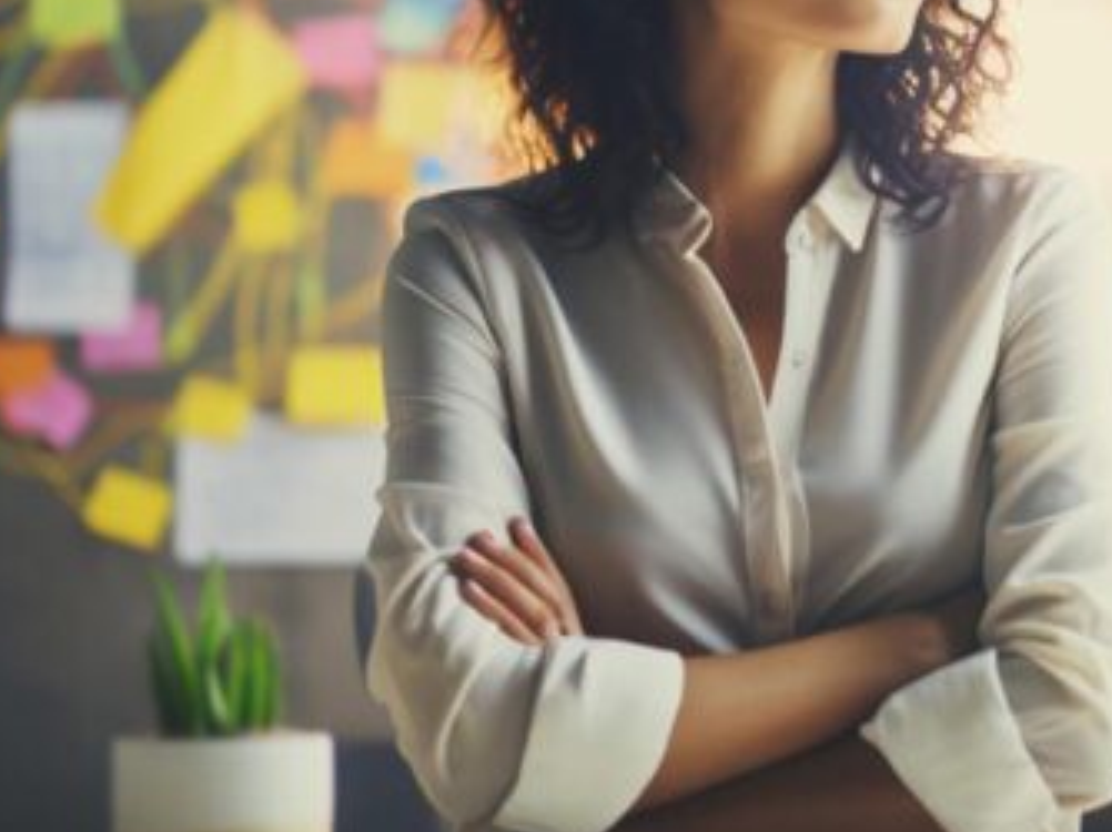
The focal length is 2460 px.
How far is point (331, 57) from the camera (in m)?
2.871
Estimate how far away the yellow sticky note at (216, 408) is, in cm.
282.2
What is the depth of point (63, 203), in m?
2.871
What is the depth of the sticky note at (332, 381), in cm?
281.6
